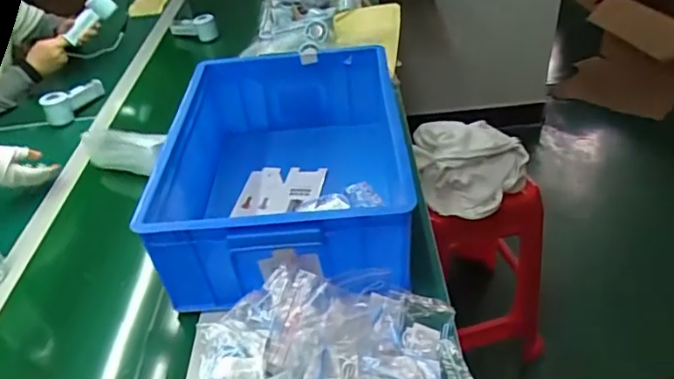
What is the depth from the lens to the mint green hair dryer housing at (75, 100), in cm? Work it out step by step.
Edge pixels: (44, 113), (105, 93)
Actual size across the view ≈ 14.7 cm
Size in pixels = √((105 − 44)² + (113 − 93)²) = 64 px
Focal length ≈ 530 px
Distance from the camera = focal length × actual size / size in pixels = 530 × 14.7 / 64 = 121.7 cm
